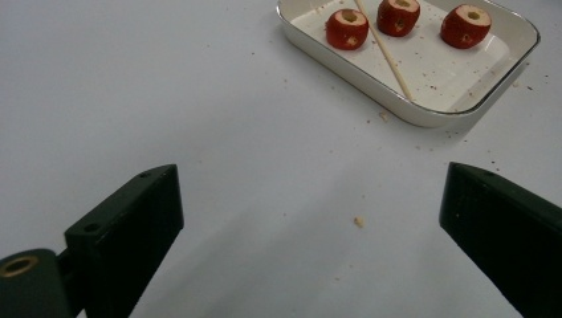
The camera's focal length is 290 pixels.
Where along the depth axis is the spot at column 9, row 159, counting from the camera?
14.1 centimeters
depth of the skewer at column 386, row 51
20.4 centimeters
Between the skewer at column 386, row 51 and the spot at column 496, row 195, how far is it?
16.0 centimeters
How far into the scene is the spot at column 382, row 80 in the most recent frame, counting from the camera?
18.7 centimeters
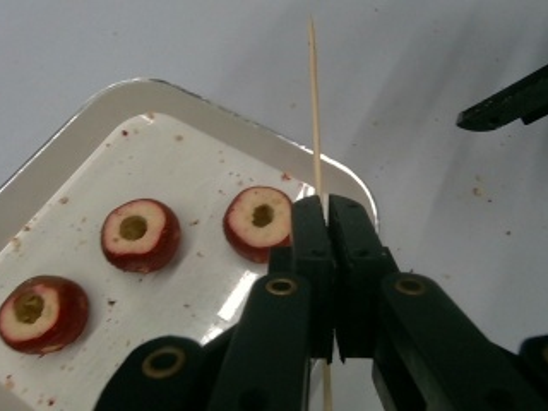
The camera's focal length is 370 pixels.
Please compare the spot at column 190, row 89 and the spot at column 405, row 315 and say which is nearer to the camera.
the spot at column 405, row 315
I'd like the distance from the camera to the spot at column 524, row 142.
18.4 centimeters
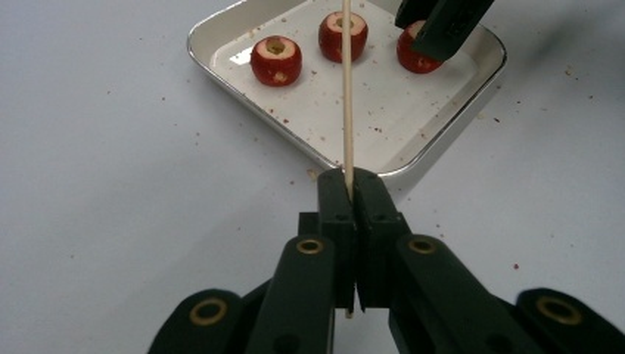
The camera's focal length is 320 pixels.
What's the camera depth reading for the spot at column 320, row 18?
22.6 centimeters
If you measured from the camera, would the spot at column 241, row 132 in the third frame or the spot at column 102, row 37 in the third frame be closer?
the spot at column 241, row 132 in the third frame
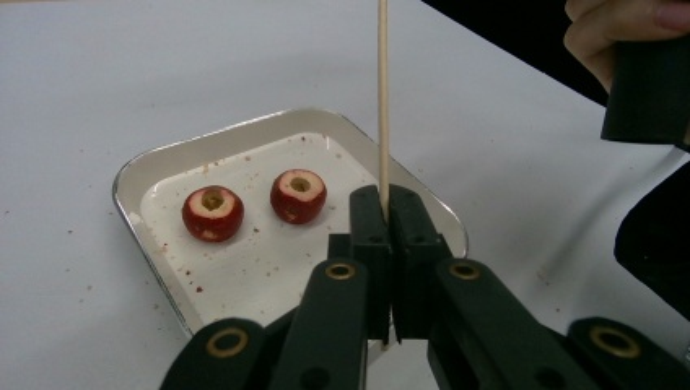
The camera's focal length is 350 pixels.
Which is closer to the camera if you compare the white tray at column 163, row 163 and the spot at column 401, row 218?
the spot at column 401, row 218
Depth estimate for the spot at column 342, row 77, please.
32.8 centimeters
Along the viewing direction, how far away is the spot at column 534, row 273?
21.6 centimeters
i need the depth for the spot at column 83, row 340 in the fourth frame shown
14.2 centimeters
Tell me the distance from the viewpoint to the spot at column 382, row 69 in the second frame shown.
20.9 centimeters
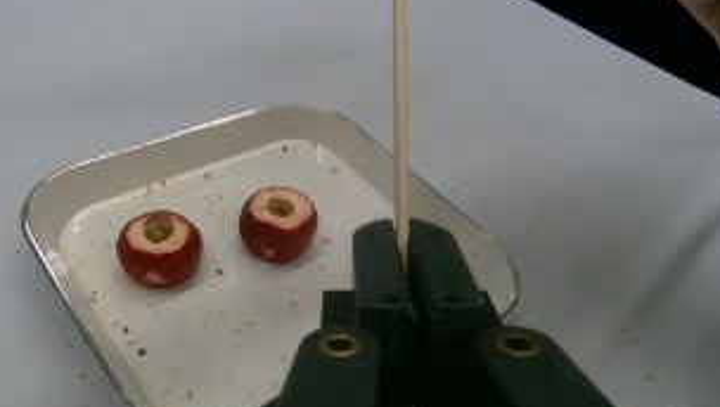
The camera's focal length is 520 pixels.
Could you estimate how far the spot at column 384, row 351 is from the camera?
7.0 centimeters
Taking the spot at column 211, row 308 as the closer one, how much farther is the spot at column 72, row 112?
7.0 centimeters
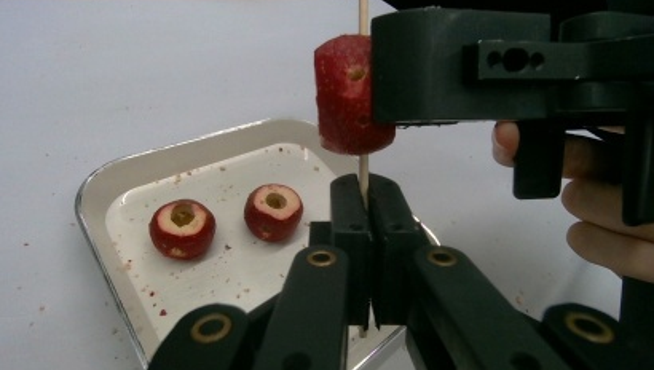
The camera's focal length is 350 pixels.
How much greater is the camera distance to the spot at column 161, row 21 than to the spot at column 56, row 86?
9.5 centimeters
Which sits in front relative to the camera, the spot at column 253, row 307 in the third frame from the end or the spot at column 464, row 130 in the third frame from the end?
the spot at column 253, row 307 in the third frame from the end
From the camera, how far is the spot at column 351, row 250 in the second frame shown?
7.7 centimeters
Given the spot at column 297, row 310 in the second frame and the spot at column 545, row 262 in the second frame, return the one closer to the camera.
the spot at column 297, row 310 in the second frame
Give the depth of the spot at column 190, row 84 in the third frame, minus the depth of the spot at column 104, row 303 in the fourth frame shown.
3.6 centimeters
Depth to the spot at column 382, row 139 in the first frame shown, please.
16.3 centimeters
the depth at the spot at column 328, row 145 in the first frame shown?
15.8 centimeters
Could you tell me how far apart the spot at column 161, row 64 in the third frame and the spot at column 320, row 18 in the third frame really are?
11.2 centimeters
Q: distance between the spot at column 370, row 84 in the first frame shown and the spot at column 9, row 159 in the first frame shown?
19.4 centimeters
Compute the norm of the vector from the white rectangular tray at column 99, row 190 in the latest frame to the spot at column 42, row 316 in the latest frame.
6.0 centimeters
